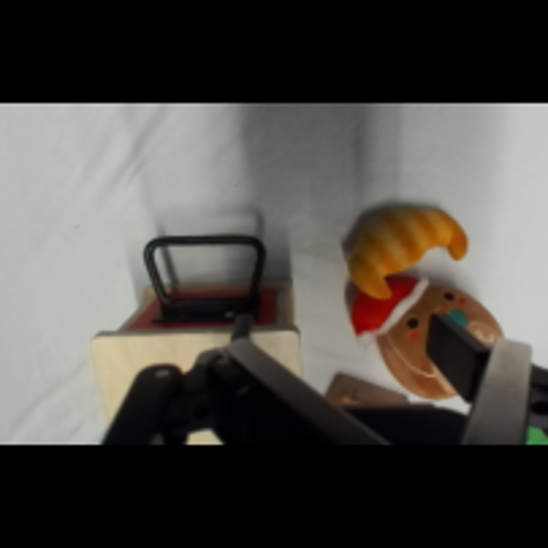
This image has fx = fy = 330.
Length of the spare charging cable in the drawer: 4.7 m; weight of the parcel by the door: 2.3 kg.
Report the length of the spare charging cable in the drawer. The spare charging cable in the drawer is 4.7 m long.
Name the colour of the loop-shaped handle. Black
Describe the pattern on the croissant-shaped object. It has alternating lighter and darker bands across its curved body.
So how far away from us is the spot at [61, 221] in this picture? I need it in millimeters. Tell me briefly. Close to 319 mm.
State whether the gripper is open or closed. The gripper is open.
